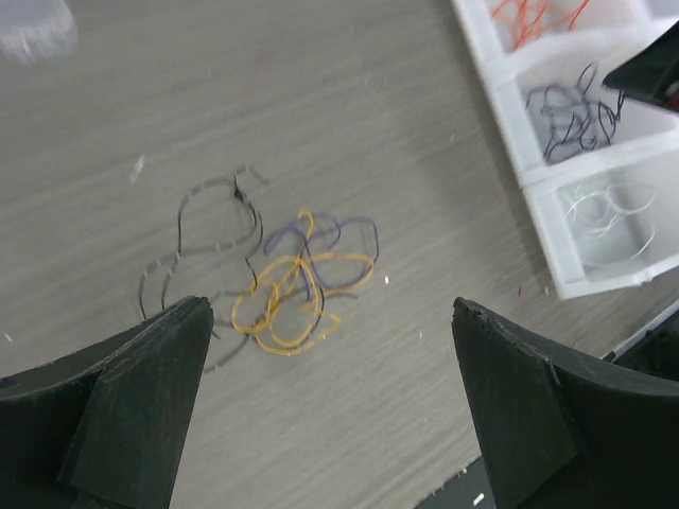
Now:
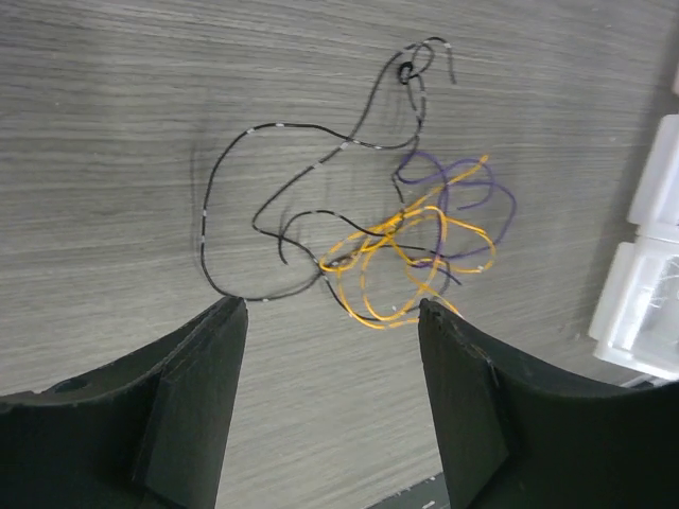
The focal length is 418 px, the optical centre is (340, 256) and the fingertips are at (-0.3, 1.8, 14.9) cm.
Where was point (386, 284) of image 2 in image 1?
[306, 323]
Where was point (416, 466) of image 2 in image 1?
[435, 461]
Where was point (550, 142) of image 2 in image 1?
[364, 181]
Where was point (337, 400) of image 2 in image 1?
[316, 421]
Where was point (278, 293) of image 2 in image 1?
[224, 359]
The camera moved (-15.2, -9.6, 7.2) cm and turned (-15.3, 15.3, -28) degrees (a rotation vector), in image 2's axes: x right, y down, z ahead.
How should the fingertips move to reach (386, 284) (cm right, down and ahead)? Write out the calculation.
Match in image 1: (306, 323)
Lens distortion: small
With the camera's turn undone = (306, 323) rotated by (15.3, -15.3, 28) degrees = (190, 161)
Disparity in x = 190 − 386 = -196 px
Pixels from centre = 190 − 340 = -150 px
Depth = (focal length × move right − pixels from centre × move ahead) ÷ disparity = (418 × (-15.2) − (-150) × 7.2) ÷ (-196) = (-6353.6 − (-1080)) ÷ (-196) = -5273.6 ÷ (-196) = 26.9 cm
Right of the camera = (x − centre x) × depth ÷ focal length = (386 − 340) × 26.9 ÷ 418 = 3.0 cm
Down from the camera = (y − centre y) × depth ÷ focal length = (284 − 256) × 26.9 ÷ 418 = 1.8 cm
Offset = (right, down, depth) − fingertips = (3.0, 1.8, 26.9) − (-0.3, 1.8, 14.9) = (3.3, 0.0, 12.0) cm
Between the fingers? no
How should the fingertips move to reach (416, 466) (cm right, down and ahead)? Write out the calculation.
Match in image 1: (435, 461)
Lens distortion: small
With the camera's turn undone = (435, 461) rotated by (15.3, -15.3, 28) degrees = (250, 332)
Disparity in x = 250 − 416 = -166 px
Pixels from centre = 250 − 340 = -90 px
Depth = (focal length × move right − pixels from centre × move ahead) ÷ disparity = (418 × (-15.2) − (-90) × 7.2) ÷ (-166) = (-6353.6 − (-648)) ÷ (-166) = -5705.6 ÷ (-166) = 34.4 cm
Right of the camera ≈ 6.3 cm
Down from the camera ≈ 17.5 cm
Offset = (right, down, depth) − fingertips = (6.3, 17.5, 34.4) − (-0.3, 1.8, 14.9) = (6.6, 15.7, 19.5) cm
Between the fingers? no
